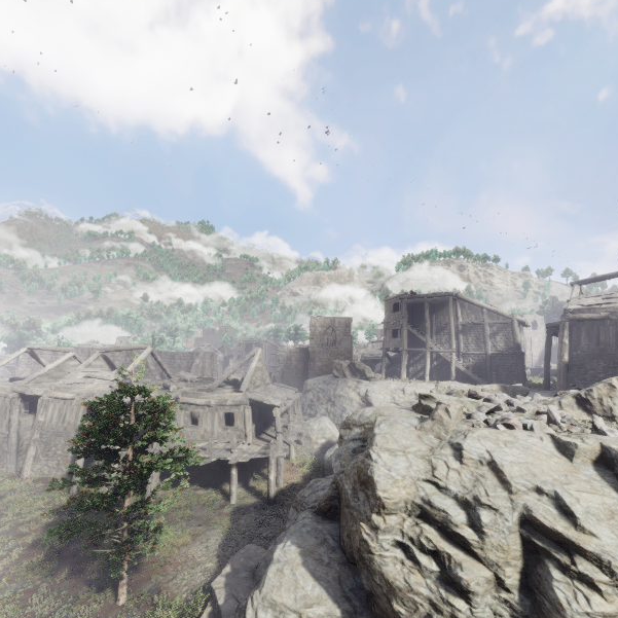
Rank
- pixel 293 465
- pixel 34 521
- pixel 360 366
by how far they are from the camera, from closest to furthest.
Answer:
pixel 34 521 → pixel 293 465 → pixel 360 366

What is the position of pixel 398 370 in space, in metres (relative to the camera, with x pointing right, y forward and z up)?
(9.54, 34.88, -6.76)

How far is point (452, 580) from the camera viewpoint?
6.18m

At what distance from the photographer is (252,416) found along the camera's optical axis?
2273 centimetres

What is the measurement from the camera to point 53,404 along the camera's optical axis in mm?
22823

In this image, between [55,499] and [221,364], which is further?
[221,364]

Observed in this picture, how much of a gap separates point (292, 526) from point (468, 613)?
218 inches

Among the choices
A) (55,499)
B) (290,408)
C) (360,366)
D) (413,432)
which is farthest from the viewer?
(360,366)

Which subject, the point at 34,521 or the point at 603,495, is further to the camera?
the point at 34,521

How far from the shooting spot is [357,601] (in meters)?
7.67

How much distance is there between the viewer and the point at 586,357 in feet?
67.5

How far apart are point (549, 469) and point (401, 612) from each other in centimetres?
420

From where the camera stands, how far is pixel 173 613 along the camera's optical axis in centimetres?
1020

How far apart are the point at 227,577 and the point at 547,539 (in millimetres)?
10189

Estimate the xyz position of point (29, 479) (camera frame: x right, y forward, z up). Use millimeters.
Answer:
(-18167, 21274, -11199)

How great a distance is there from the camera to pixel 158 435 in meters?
12.3

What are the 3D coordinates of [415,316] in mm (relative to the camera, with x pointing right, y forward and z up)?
(11622, 35646, -967)

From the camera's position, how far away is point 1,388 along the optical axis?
2349 centimetres

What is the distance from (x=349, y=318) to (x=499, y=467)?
40301 millimetres

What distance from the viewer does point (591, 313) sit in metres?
20.8

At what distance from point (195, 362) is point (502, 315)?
36.0 metres

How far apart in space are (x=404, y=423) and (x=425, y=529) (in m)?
2.65

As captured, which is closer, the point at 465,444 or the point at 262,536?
the point at 465,444
